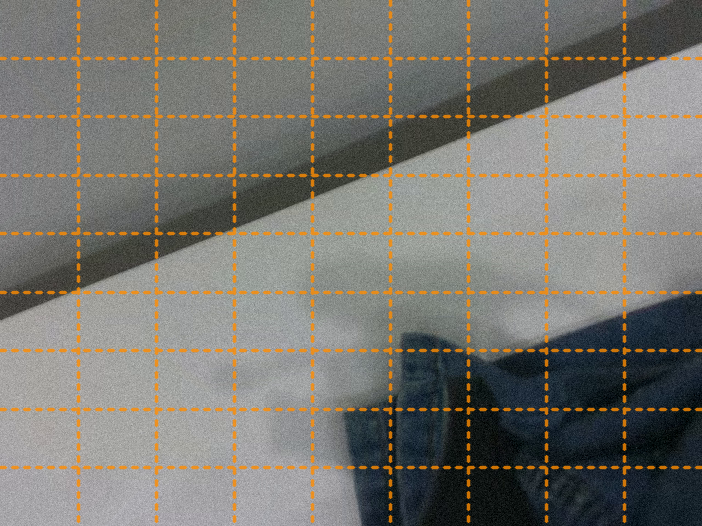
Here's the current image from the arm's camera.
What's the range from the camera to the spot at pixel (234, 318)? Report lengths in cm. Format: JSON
{"result_cm": 31.3}

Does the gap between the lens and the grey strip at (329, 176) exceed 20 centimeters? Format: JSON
{"result": true}

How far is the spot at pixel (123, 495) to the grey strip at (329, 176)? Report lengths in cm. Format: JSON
{"result_cm": 21.5}

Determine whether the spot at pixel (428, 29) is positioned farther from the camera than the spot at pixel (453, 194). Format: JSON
{"result": true}

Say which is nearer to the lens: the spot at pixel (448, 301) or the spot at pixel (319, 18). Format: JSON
{"result": "spot at pixel (448, 301)"}

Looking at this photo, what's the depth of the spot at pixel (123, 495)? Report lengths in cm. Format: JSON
{"result_cm": 30.5}

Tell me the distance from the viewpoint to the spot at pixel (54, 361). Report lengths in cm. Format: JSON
{"result_cm": 33.0}

